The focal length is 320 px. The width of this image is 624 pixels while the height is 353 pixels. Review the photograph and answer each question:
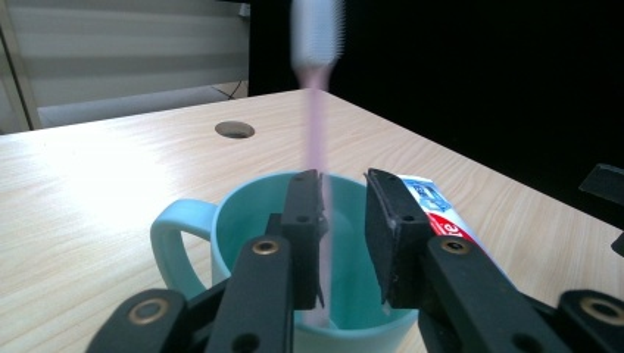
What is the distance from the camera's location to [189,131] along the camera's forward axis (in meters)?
0.375

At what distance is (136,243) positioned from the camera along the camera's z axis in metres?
0.226

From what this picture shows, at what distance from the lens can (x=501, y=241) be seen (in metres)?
0.311

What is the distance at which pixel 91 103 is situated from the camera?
4.121 feet

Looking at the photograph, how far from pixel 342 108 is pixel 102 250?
0.420 metres

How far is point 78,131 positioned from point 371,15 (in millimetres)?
1007

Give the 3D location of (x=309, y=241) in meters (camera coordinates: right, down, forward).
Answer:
(-0.001, 0.015, 0.074)

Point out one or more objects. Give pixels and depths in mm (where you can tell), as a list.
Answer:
- cup [236,221]: 132 mm
- toothbrush handle [317,111]

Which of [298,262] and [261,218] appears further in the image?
[261,218]

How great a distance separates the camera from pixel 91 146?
0.313 m

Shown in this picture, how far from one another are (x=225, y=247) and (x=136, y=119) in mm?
320

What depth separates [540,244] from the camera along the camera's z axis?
0.319 metres

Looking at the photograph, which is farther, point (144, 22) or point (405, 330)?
point (144, 22)

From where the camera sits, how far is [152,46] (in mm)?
1315

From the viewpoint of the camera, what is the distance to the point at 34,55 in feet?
3.438

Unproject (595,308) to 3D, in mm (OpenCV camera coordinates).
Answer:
(49, 23, 55)

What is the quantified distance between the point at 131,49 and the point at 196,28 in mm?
296

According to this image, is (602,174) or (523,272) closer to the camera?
(602,174)
